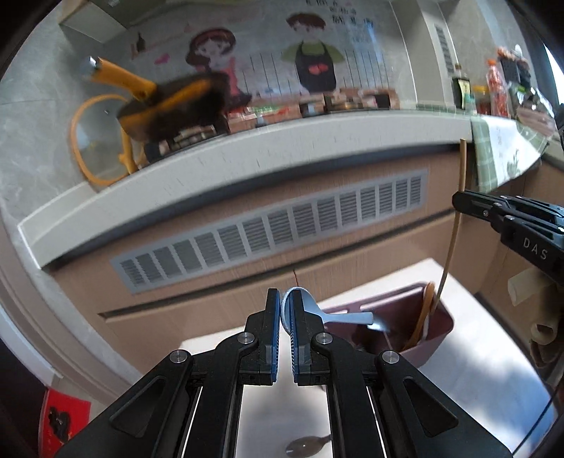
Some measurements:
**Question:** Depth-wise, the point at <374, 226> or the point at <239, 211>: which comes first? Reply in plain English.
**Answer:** It's the point at <239, 211>.

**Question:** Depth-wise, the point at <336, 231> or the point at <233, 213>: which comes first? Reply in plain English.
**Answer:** The point at <233, 213> is closer to the camera.

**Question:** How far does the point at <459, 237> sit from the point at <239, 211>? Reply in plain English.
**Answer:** I get 55.9cm.

